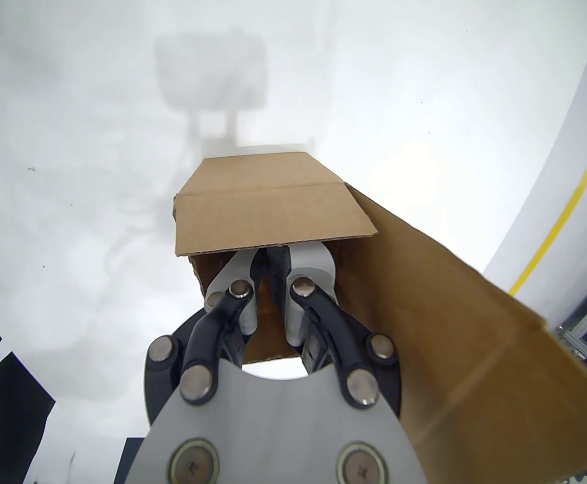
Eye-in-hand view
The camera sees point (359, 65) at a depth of 15.5 cm.
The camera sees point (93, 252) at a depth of 19.6 cm.
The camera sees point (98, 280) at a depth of 21.2 cm.
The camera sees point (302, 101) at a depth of 16.2 cm.
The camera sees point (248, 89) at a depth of 15.3 cm.
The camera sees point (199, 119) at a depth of 15.8 cm.
